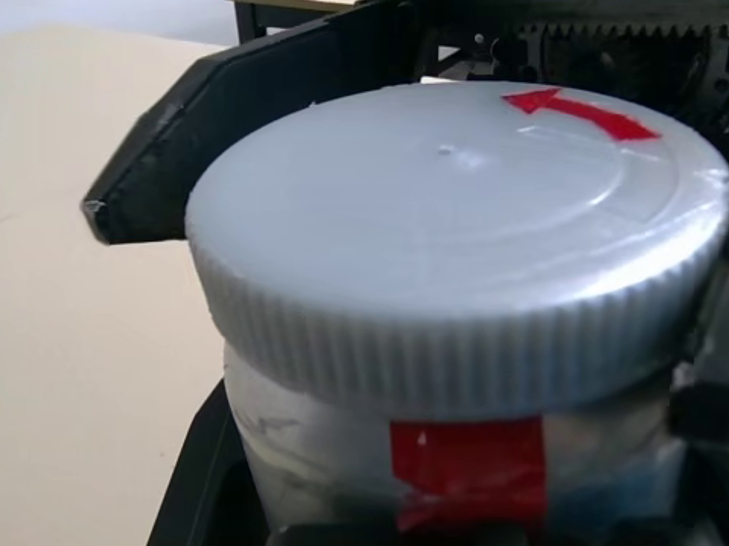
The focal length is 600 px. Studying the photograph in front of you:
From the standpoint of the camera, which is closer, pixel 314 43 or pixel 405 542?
pixel 405 542

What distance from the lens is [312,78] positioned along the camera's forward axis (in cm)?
12.5

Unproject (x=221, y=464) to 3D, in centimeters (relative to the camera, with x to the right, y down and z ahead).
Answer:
(-1.9, 2.6, 8.1)

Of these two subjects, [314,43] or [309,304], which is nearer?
[309,304]

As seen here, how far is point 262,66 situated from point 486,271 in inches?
3.03

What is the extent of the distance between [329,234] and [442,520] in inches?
1.28

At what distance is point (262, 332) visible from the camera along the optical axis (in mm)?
62

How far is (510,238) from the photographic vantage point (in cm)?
6.0

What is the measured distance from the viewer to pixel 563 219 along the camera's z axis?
2.44 inches

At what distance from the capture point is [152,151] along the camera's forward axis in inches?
4.01

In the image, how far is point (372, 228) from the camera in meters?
0.064

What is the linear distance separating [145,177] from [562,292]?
2.92 inches

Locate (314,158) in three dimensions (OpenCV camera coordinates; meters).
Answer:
(-0.006, -0.015, 0.080)

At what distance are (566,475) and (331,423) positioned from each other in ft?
0.084

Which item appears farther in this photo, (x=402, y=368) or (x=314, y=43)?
(x=314, y=43)

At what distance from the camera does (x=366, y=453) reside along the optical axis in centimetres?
6.4

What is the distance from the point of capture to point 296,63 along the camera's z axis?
0.398 ft

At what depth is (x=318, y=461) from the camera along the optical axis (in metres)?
0.067

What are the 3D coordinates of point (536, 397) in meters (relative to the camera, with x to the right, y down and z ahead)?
(0.017, 0.012, 0.057)
